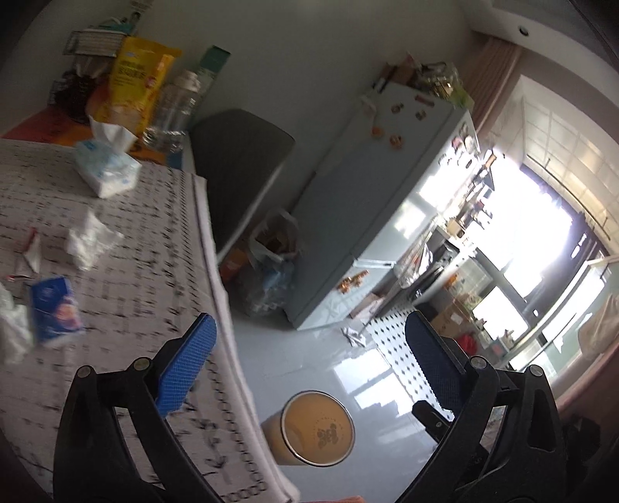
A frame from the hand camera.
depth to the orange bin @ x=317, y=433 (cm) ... 62.6
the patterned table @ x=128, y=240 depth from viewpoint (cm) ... 26.7
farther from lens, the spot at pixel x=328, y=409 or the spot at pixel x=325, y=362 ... spot at pixel x=325, y=362
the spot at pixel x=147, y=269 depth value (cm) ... 25.8
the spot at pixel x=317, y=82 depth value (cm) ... 92.5
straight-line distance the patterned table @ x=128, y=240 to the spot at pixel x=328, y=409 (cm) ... 69.8
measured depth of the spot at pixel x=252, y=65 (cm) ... 75.2
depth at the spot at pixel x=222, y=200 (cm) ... 83.7
